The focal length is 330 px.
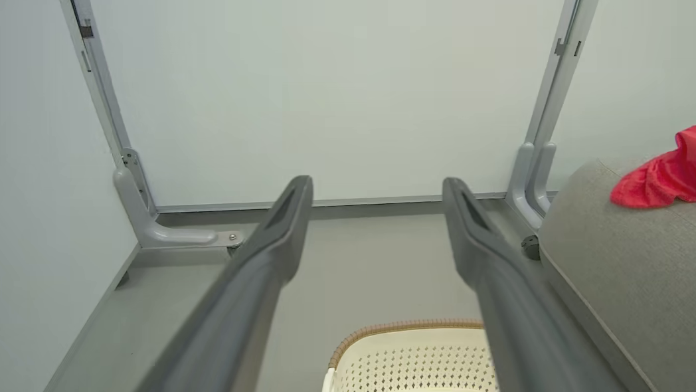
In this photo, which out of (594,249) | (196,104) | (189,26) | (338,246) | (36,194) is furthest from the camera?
(338,246)

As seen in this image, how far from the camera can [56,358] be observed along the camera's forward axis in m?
0.48

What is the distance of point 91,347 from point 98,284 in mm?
133

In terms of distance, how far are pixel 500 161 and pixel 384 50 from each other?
438 mm

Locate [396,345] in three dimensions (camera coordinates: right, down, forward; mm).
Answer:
(72, 219, 489)

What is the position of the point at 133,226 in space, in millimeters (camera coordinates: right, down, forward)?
(-438, 63, 684)

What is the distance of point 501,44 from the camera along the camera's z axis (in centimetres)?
67.3

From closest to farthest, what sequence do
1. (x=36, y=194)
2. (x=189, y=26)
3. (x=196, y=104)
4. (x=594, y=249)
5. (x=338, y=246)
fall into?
(x=36, y=194) → (x=594, y=249) → (x=189, y=26) → (x=196, y=104) → (x=338, y=246)

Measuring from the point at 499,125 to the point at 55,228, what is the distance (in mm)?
891

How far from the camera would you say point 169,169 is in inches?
30.20

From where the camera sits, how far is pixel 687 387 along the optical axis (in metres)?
0.38

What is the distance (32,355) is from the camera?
439 millimetres

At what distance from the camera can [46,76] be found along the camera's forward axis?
1.478 ft

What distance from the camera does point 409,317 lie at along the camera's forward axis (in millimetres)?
663

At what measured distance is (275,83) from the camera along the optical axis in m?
0.68

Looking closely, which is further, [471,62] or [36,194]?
[471,62]

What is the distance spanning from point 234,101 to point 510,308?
722mm

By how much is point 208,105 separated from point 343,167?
1.084 feet

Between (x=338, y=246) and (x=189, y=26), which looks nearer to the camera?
(x=189, y=26)

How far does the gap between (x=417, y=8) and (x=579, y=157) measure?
0.62 metres

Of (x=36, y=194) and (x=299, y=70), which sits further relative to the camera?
(x=299, y=70)

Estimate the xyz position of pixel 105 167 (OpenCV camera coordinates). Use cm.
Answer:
(-43.6, -5.2, 59.4)

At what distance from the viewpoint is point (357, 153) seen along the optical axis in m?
0.79
